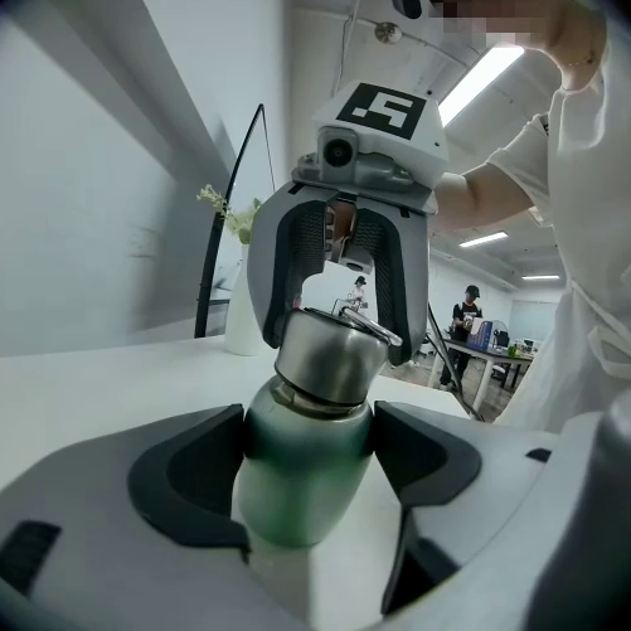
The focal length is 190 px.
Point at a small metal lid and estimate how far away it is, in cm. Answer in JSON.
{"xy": [328, 357], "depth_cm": 6.9}
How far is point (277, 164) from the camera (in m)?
2.030
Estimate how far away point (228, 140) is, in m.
0.744
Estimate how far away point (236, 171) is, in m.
0.631
